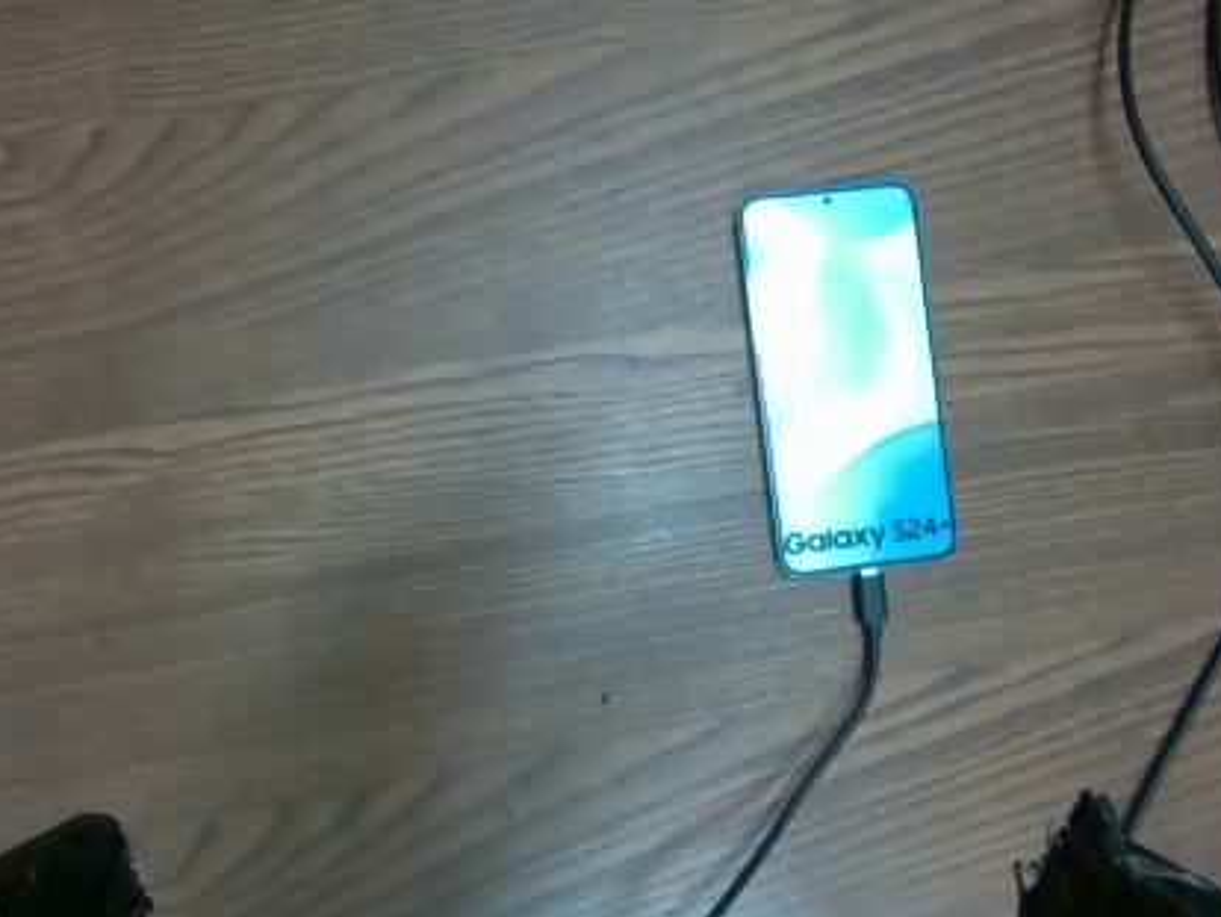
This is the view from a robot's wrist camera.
Input: Give me a length estimate for the phone.
Output: About 15.9 centimeters, I think.
Input: Need depth of the phone from the camera.
Output: About 39.7 centimeters from the camera.
Input: Width across the phone, please.
Output: My estimate is 7.6 centimeters.
